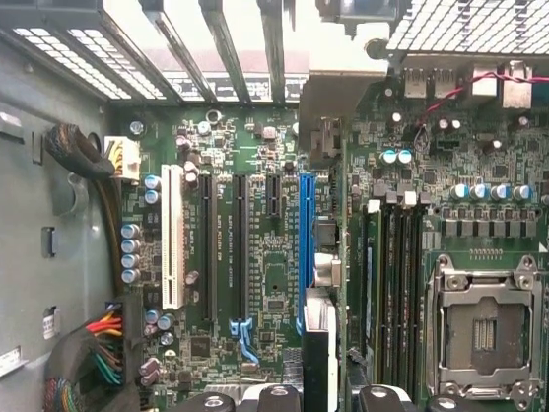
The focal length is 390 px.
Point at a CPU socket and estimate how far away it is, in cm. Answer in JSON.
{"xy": [485, 315], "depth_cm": 24.8}
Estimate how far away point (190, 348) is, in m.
0.245
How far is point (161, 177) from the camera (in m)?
0.240
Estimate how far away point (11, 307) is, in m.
0.158
